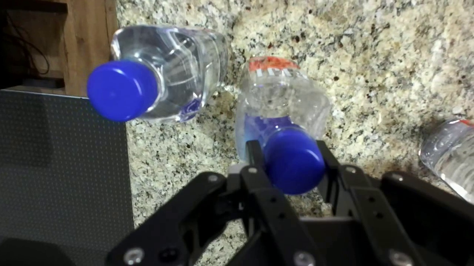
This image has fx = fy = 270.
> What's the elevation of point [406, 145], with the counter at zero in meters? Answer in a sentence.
It's 0.000 m up.
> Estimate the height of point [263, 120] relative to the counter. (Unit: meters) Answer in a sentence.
Its height is 0.144 m.
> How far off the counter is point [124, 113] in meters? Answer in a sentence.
It's 0.181 m up.
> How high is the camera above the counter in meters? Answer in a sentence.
It's 0.305 m up.
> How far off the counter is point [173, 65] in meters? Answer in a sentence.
Its height is 0.147 m.
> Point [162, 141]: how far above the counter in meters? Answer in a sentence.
Its height is 0.000 m.
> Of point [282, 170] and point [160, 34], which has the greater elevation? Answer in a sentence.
It's point [282, 170].
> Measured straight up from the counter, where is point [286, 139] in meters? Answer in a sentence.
It's 0.173 m up.
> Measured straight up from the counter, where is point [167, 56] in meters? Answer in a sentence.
Its height is 0.147 m.
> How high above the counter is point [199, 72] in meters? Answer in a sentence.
It's 0.133 m up.
